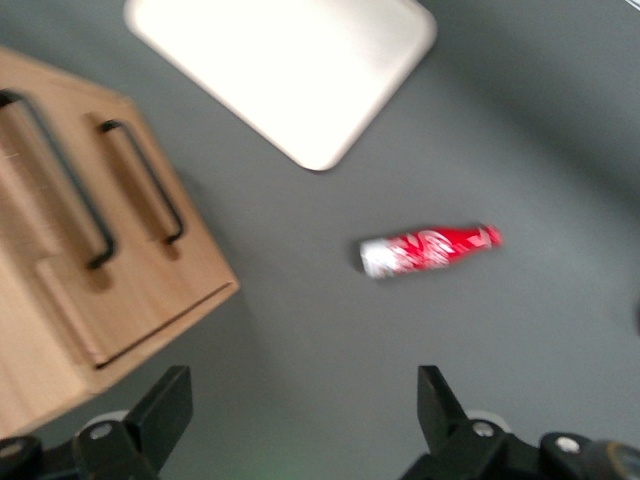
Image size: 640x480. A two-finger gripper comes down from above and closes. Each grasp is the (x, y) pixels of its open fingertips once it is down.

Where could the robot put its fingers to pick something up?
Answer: [[423, 223], [432, 268]]

